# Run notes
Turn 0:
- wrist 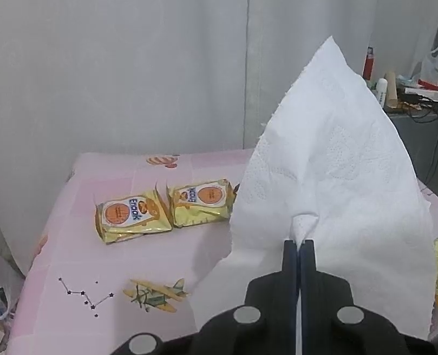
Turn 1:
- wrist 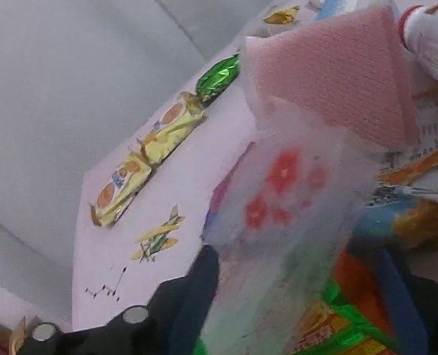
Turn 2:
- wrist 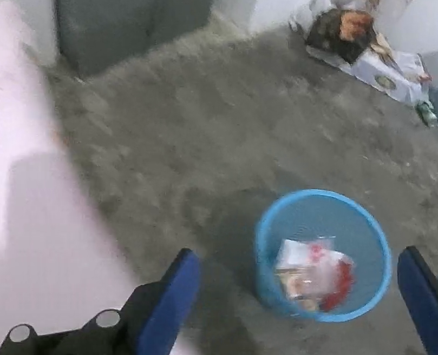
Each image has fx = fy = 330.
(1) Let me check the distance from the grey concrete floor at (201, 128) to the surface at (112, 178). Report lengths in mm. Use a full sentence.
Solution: The grey concrete floor at (201, 128) and the surface at (112, 178) sit about 292 mm from each other.
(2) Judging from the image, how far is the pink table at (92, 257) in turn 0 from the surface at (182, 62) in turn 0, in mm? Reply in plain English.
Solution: Straight-line distance, the pink table at (92, 257) in turn 0 to the surface at (182, 62) in turn 0: 654 mm.
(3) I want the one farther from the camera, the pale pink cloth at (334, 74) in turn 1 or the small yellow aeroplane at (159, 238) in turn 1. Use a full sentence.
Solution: Depth comparison of the pale pink cloth at (334, 74) in turn 1 and the small yellow aeroplane at (159, 238) in turn 1: the farther is the small yellow aeroplane.
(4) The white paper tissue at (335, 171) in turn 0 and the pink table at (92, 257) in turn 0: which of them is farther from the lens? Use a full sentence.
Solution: Between the white paper tissue at (335, 171) in turn 0 and the pink table at (92, 257) in turn 0, the one lying at greater depth is the pink table.
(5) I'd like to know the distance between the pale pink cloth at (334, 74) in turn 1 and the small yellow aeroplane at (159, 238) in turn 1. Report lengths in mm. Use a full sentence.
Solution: The distance from the pale pink cloth at (334, 74) in turn 1 to the small yellow aeroplane at (159, 238) in turn 1 is 209 mm.
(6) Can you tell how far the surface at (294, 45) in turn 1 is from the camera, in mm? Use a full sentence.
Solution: From where the picture was taken, the surface at (294, 45) in turn 1 is about 184 mm away.
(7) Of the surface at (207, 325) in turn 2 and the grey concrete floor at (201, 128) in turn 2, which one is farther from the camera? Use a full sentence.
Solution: Comparing the grey concrete floor at (201, 128) in turn 2 with the surface at (207, 325) in turn 2, the object at greater depth is the grey concrete floor at (201, 128) in turn 2.
